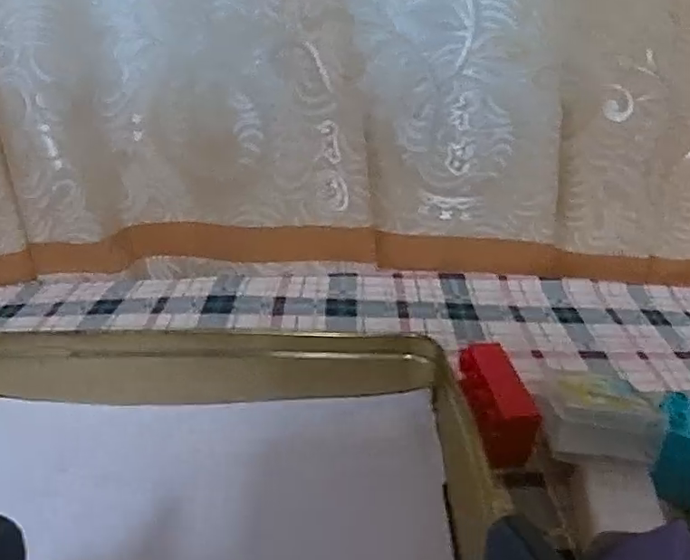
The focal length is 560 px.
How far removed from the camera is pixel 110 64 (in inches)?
14.69

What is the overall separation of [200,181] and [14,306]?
0.178 m

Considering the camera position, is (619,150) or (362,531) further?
(619,150)

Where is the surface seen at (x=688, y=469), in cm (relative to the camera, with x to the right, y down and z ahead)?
(16.4, 7.8, 21.1)

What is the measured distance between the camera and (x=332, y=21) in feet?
1.131

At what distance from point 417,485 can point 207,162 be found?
28.6 centimetres

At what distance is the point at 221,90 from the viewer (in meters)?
0.375

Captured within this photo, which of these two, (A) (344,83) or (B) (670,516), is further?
(A) (344,83)

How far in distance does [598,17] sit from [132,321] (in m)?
0.413

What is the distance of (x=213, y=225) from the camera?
0.426 m

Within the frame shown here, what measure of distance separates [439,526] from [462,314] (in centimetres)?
19.6

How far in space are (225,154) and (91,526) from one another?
0.939 feet

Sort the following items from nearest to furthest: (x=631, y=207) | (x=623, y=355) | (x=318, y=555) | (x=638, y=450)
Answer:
(x=318, y=555) → (x=638, y=450) → (x=623, y=355) → (x=631, y=207)

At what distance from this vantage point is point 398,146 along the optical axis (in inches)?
15.77

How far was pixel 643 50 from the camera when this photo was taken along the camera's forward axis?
0.361 metres

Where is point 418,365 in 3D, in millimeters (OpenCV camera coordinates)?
(34, 38, 250)

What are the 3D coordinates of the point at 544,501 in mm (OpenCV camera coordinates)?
(93, 95, 224)

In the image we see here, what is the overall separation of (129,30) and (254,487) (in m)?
0.341

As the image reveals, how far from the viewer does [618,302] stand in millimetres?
414

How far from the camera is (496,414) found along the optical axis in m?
0.238

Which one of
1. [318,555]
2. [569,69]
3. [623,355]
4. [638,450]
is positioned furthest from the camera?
[569,69]

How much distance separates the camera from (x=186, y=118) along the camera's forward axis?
0.390 meters

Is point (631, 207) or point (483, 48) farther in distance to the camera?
point (631, 207)
